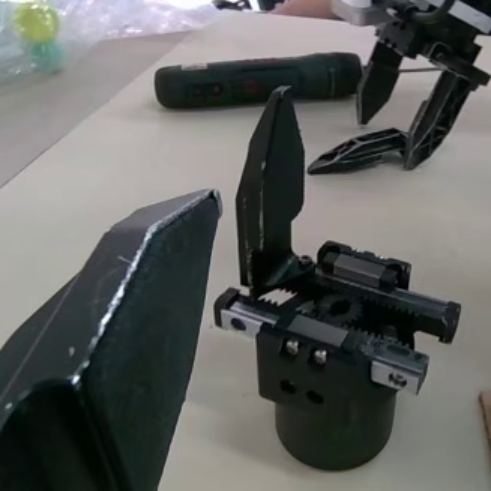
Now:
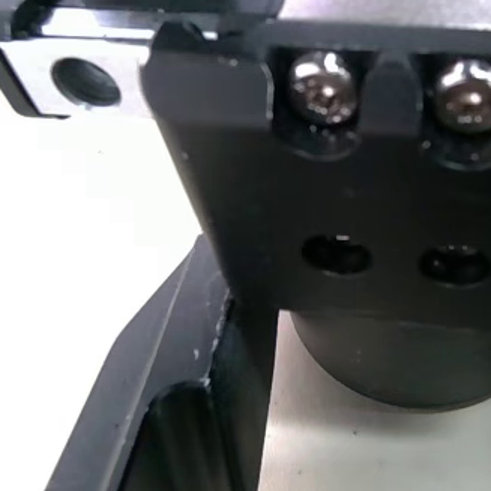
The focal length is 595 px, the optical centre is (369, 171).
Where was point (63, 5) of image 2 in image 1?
[238, 300]
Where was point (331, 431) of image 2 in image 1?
[277, 470]
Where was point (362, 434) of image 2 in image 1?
[289, 474]
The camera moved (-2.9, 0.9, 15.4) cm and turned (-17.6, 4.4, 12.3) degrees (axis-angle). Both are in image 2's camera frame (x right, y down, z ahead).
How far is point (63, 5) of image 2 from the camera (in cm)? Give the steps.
In image 1: (238, 300)
Lens distortion: small
With the camera's turn undone = (238, 300) rotated by (17.6, -4.4, -12.3) degrees = (204, 147)
Parallax in y = 147 - 5 = 142 px
Pixels from centre = 147 - 171 = -24 px
Depth = (focal length * move down - pixels from centre * move ahead) / parallax = (595 * 0.9 - (-24) * 15.4) / 142 = (535.5 - (-369.6)) / 142 = 905.1 / 142 = 6.4 cm
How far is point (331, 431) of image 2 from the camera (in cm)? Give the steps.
In image 1: (277, 470)
Lens distortion: small
With the camera's turn undone = (277, 470) rotated by (17.6, -4.4, -12.3) degrees = (283, 285)
Parallax in y = 285 - 431 = -146 px
Pixels from centre = 285 - 171 = 114 px
Depth = (focal length * move down - pixels from centre * move ahead) / parallax = (595 * 0.9 - 114 * 15.4) / (-146) = (535.5 - 1755.6) / (-146) = -1220.1 / (-146) = 8.4 cm
